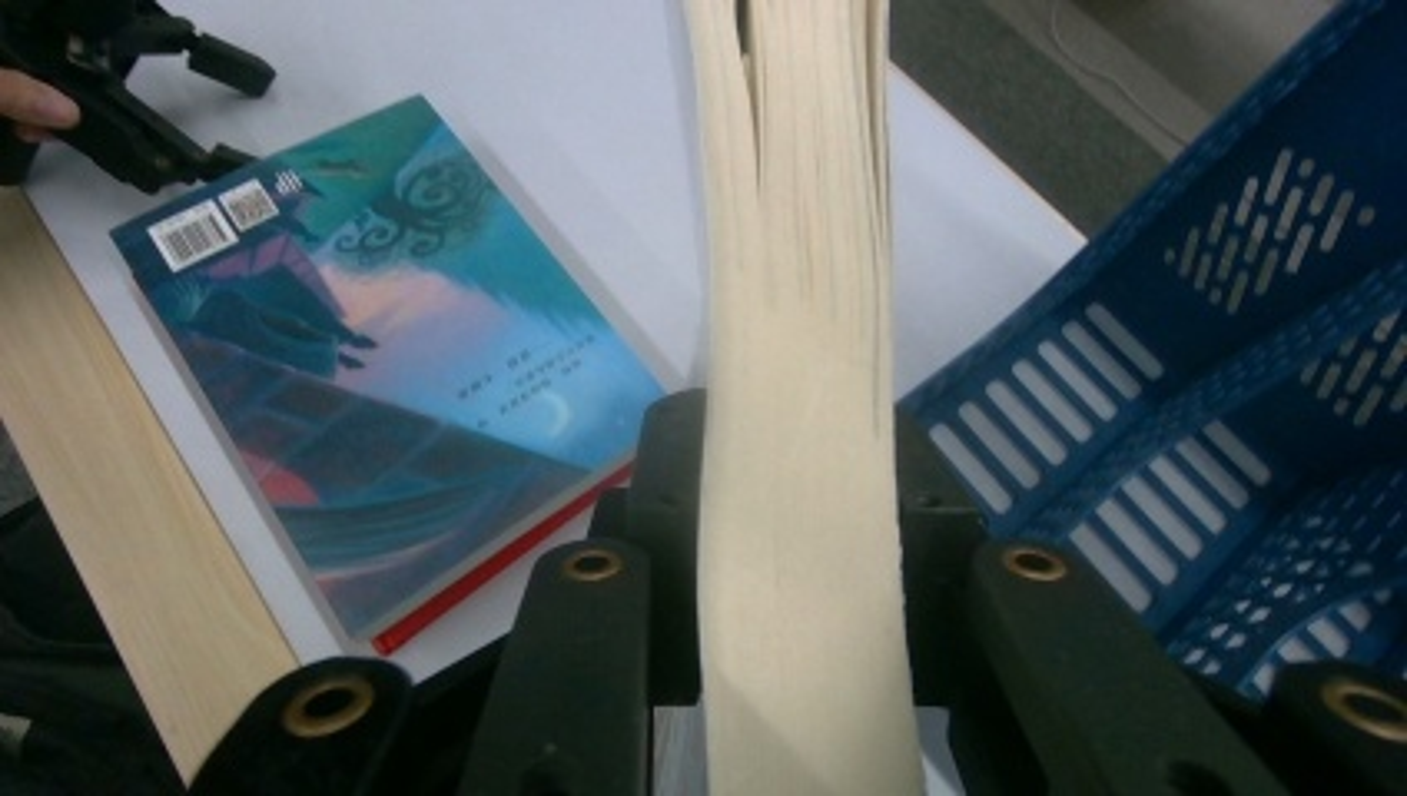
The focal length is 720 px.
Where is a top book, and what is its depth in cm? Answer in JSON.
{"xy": [426, 386], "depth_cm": 33.0}
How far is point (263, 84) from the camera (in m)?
0.44
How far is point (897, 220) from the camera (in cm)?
46.2
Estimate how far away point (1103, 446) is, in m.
0.41
